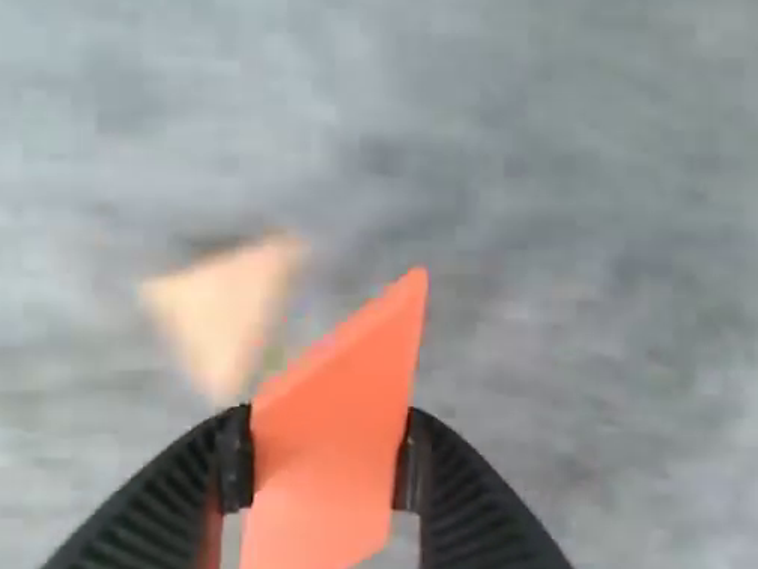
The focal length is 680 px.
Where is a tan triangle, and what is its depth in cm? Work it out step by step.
Location: (218, 312)
Endpoints: (215, 254), (260, 370)
Size in pixels = √((260 − 215)² + (370 − 254)²) = 124 px
Physical size ≈ 2.9 cm
Depth = focal length × physical size / size in pixels = 680 × 2.9 / 124 = 15.9 cm
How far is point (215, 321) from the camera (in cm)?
15.5
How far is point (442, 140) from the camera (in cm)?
13.9
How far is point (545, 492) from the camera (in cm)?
17.4
